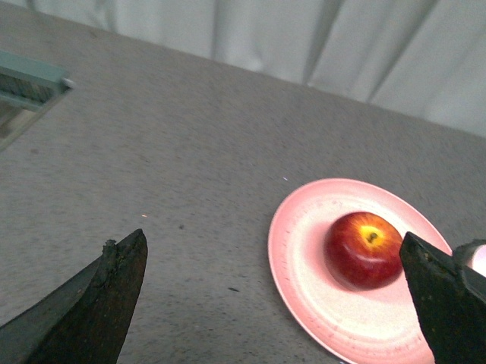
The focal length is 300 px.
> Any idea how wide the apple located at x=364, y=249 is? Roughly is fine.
8 cm.
